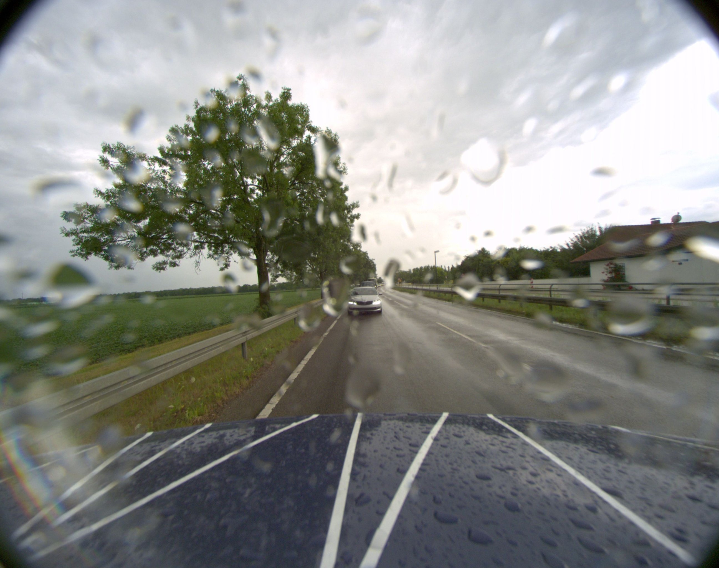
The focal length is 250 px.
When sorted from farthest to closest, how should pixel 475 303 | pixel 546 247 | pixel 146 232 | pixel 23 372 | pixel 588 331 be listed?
pixel 546 247, pixel 475 303, pixel 146 232, pixel 23 372, pixel 588 331

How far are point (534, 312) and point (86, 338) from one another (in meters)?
25.9

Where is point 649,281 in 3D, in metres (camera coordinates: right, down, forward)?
(22.11, -0.44, 19.32)

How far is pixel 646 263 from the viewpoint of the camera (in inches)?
766

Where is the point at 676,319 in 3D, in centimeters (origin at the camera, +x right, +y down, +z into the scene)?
(747, 76, 598)

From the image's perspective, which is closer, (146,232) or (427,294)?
(146,232)

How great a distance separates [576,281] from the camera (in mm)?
24670

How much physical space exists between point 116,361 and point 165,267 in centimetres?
577

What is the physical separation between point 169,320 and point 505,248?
49636 mm

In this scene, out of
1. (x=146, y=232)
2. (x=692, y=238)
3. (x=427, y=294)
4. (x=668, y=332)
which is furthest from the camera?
(x=427, y=294)

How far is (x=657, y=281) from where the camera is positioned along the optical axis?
1881 cm

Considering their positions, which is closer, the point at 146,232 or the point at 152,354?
the point at 152,354

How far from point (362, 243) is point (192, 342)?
26897mm

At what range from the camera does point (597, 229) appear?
94.8ft

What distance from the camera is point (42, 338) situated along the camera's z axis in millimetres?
17935

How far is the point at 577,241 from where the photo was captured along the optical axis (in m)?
29.9

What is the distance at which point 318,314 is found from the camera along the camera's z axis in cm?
1325

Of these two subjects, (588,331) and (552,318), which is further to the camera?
(552,318)

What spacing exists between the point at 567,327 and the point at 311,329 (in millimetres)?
8806

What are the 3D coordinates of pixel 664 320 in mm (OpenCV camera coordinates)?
(7468, 837, 6217)

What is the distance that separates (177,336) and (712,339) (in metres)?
21.8

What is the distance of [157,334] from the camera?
1542 cm

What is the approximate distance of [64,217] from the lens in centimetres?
952
